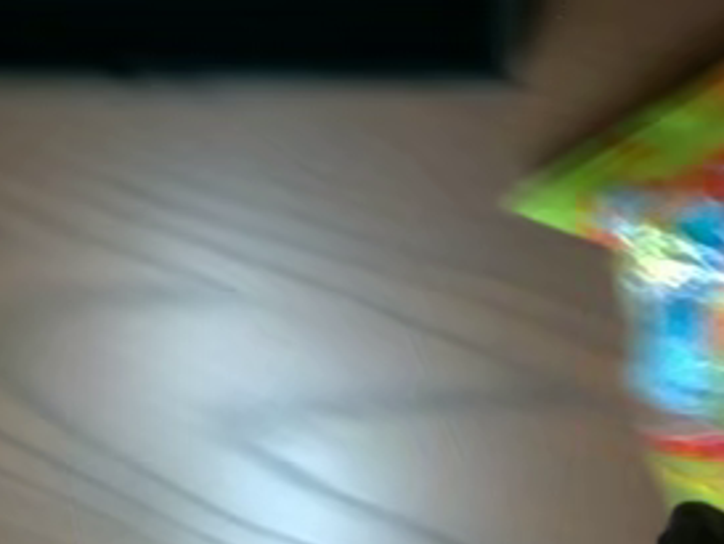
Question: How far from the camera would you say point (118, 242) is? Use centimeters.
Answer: 27.9 cm

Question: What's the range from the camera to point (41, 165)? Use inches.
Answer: 10.9 in

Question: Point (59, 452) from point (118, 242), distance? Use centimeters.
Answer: 8.4 cm

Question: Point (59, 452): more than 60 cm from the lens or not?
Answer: no

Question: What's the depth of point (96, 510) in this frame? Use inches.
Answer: 12.0 in

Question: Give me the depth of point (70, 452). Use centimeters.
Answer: 30.2 cm

